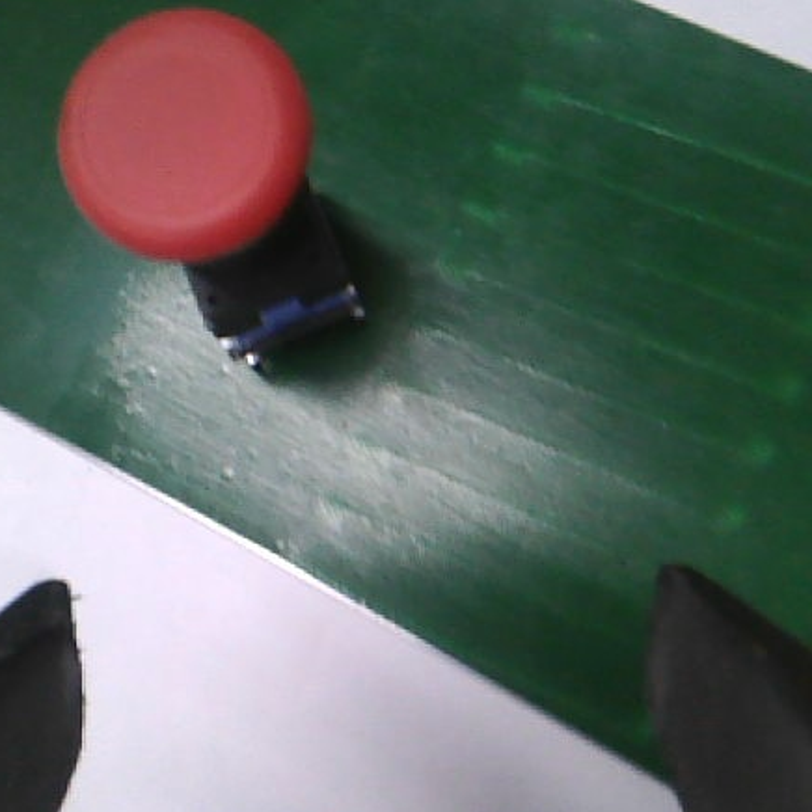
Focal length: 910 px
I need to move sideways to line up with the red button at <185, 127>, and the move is 29 mm to the left.
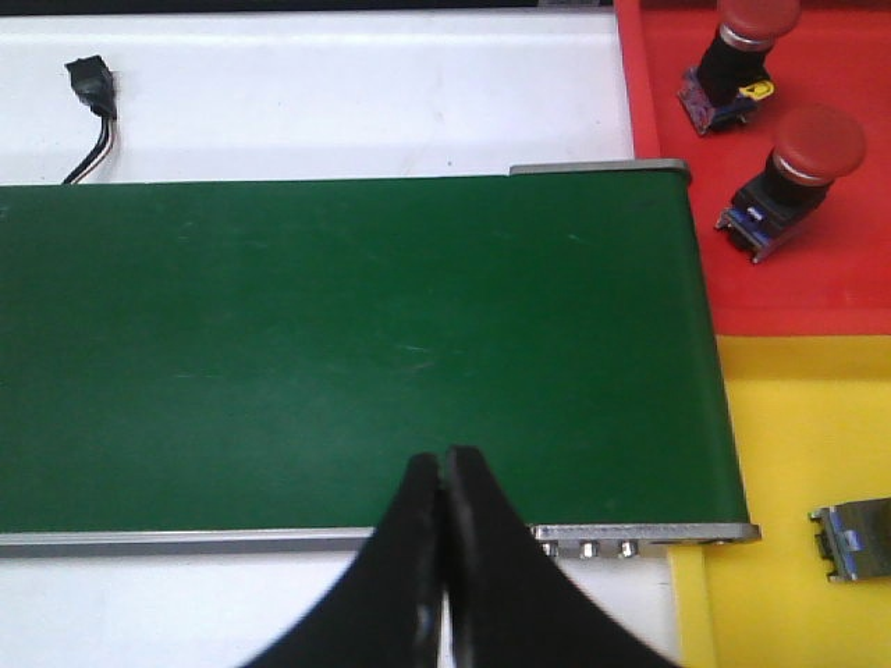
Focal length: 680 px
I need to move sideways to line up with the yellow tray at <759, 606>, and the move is 130 mm to the right.
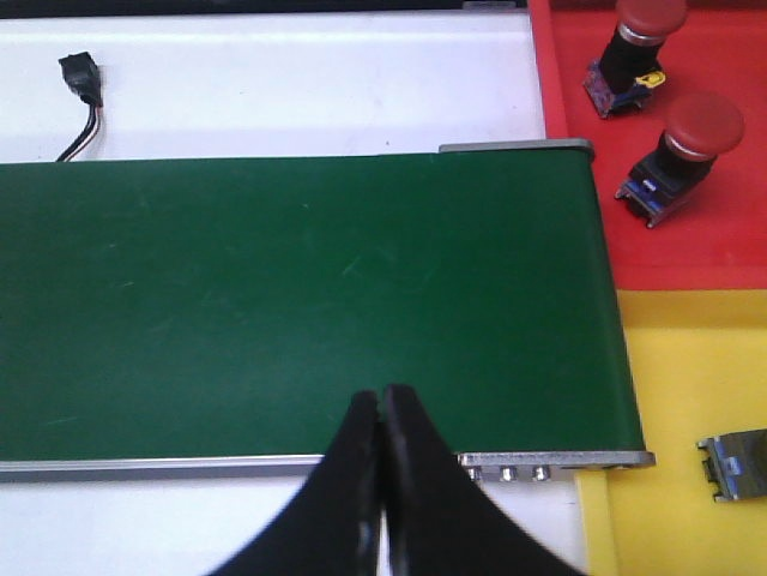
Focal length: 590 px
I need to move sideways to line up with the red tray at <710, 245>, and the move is 192 mm to the right.
